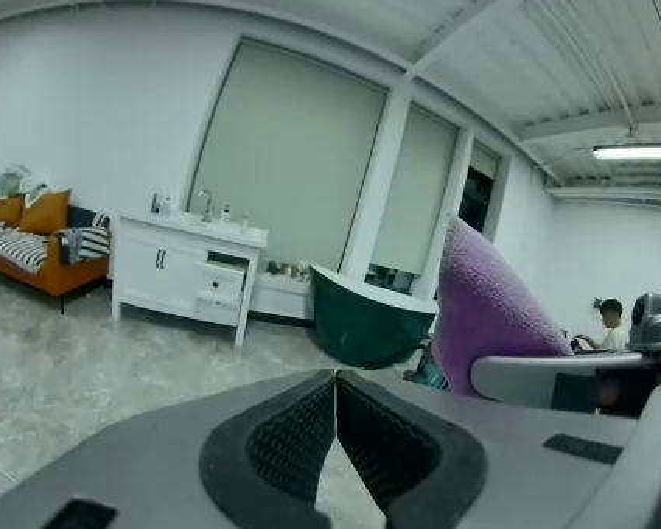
### What's the camera's distance to the purple cloth at pixel (492, 311) in cm? Round it.
13 cm

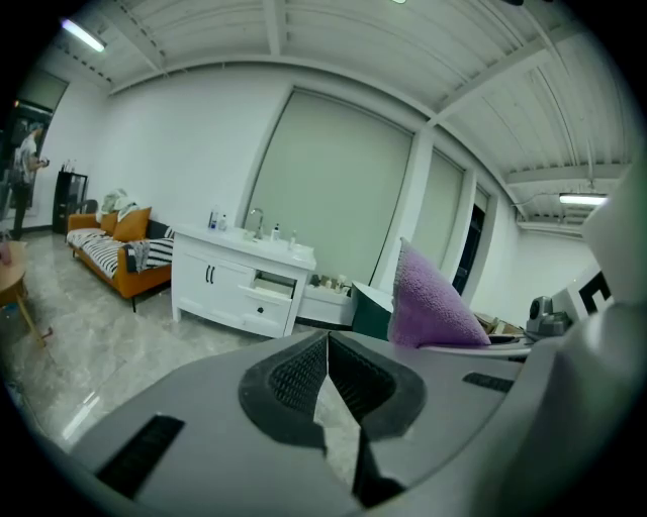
### What's the camera's distance to the spot at pixel (423, 261) in cm? Round it.
13 cm

